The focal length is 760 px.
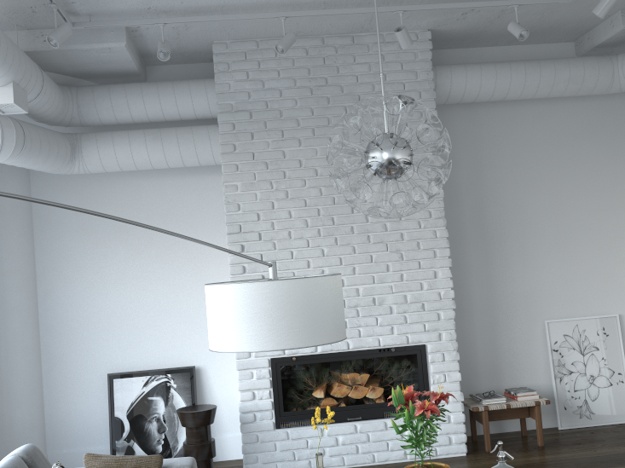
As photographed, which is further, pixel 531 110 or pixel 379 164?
pixel 531 110

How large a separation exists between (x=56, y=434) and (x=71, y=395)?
0.31 m

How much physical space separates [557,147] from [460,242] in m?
1.17

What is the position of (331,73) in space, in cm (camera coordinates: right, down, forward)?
(14, -121, 568)

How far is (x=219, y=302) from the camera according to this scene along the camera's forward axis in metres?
2.23

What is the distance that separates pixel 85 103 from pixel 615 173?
4379 millimetres

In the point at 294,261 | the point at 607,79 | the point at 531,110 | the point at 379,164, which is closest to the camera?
the point at 379,164

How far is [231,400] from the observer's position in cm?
609

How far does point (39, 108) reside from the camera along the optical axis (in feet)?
16.8

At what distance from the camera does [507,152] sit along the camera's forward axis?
20.9ft

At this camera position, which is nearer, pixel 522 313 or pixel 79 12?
pixel 79 12

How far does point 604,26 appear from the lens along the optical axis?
5951mm

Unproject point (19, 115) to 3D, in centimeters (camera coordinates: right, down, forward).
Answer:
(-222, -90, 570)

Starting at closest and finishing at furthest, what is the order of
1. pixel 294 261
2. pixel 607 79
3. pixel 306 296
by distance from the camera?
1. pixel 306 296
2. pixel 294 261
3. pixel 607 79

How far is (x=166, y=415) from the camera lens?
594 centimetres

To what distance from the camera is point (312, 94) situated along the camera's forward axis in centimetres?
567

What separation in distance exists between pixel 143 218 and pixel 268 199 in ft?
3.79

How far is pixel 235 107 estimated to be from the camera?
5.60 m

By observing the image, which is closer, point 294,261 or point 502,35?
point 294,261

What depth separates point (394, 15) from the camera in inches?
212

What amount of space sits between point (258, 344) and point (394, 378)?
3620 millimetres

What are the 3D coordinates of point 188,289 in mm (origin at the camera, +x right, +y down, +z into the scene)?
(-1004, 446, 6097)

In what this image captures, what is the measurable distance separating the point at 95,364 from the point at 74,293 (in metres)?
0.59
